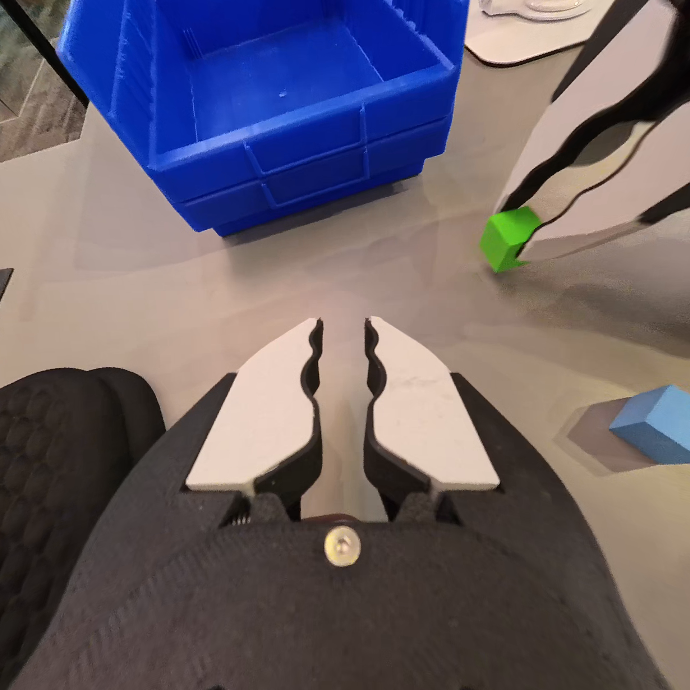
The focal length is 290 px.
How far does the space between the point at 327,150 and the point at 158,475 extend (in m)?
0.21

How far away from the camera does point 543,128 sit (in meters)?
0.15

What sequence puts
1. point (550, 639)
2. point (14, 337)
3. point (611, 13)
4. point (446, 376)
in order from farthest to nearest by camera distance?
1. point (14, 337)
2. point (611, 13)
3. point (446, 376)
4. point (550, 639)

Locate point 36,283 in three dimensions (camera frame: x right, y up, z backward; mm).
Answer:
(-282, 57, -264)

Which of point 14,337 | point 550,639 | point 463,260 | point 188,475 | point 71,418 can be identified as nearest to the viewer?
point 550,639

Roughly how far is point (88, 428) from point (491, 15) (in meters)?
0.56

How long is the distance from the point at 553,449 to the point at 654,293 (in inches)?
4.91

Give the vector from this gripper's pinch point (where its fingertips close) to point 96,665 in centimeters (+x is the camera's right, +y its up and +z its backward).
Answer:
(-3.2, -5.2, 10.5)

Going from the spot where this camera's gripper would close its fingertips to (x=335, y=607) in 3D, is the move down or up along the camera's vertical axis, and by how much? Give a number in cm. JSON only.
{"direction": "down", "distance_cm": 4.9}

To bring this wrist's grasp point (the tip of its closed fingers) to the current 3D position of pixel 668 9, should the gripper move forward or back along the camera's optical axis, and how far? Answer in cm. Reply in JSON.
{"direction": "back", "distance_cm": 3.6}

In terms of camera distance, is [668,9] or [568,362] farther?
[568,362]

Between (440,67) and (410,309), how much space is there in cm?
15.0

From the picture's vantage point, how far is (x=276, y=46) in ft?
1.06

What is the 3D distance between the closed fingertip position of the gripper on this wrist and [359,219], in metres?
0.14

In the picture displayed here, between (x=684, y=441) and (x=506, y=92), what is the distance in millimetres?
332

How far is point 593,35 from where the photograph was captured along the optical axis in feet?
0.41

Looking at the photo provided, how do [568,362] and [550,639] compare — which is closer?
[550,639]

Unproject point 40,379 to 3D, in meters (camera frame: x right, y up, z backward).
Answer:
(-0.179, -0.020, -0.171)

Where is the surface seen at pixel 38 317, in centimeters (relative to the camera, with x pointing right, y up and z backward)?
(-26.1, 2.3, -24.6)

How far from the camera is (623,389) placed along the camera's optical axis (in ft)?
0.53

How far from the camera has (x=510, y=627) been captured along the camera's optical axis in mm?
41

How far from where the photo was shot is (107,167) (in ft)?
1.08

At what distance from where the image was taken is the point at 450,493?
61 millimetres

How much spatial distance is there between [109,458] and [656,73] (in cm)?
29.9

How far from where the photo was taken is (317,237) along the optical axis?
24.1 centimetres

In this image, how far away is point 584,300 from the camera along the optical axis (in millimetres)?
186

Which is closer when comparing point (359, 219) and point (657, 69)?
point (657, 69)
